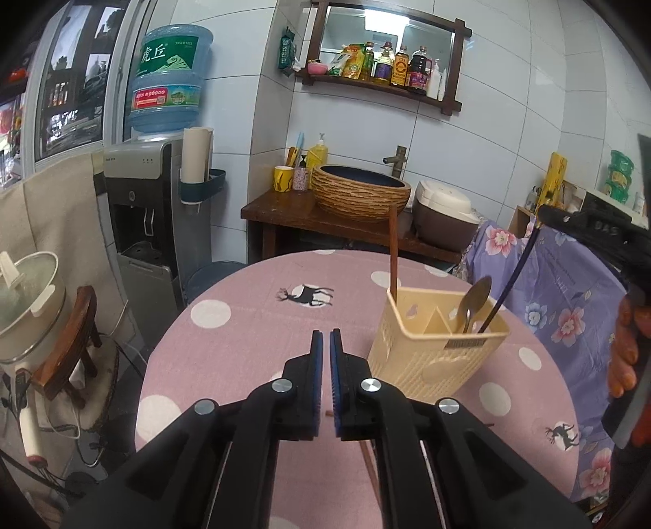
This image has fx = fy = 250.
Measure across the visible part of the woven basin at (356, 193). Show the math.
Real size ~ 34.6 cm
Opposite edges: (311, 184), (405, 204)
Size in pixels = sqrt((405 - 311)**2 + (204 - 184)**2) = 96 px
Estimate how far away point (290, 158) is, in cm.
109.0
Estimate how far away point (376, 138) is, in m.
1.044
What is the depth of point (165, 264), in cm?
73.8
